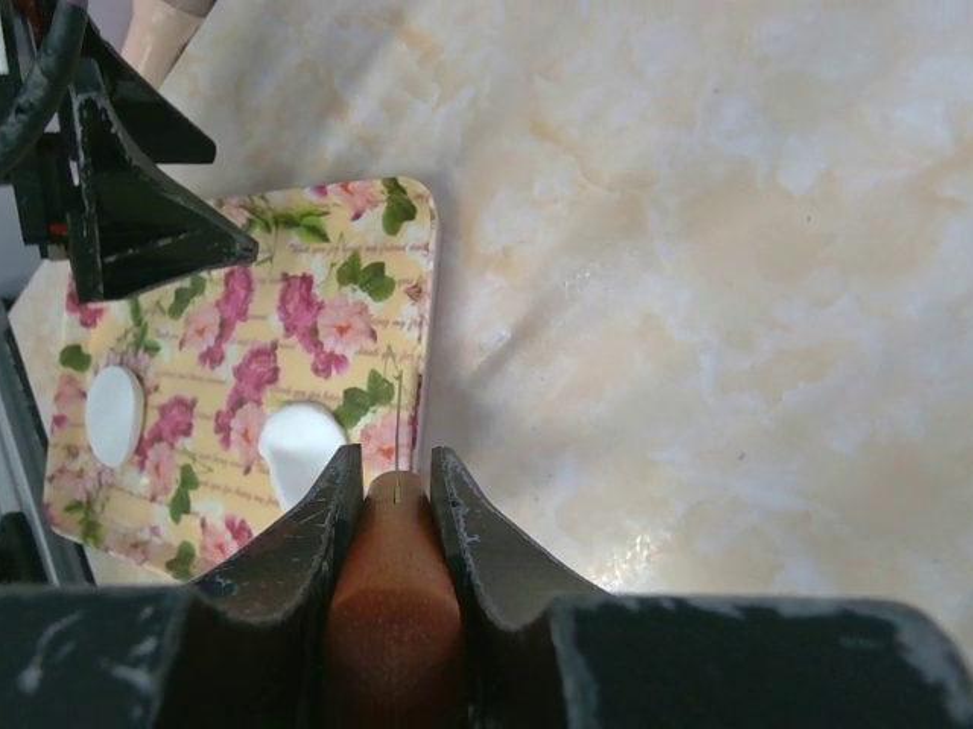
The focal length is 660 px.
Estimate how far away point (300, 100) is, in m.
0.364
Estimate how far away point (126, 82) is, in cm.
32.8
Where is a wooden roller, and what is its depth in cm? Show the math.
Position in the image: (394, 629)
Endpoints: (332, 599), (456, 599)
Size in the image = 456 − 332 = 124 px
Real size ≈ 1.4 cm
Depth = focal length × real size / size in the image = 660 × 1.4 / 124 = 7.5 cm
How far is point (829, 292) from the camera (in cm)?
22.0
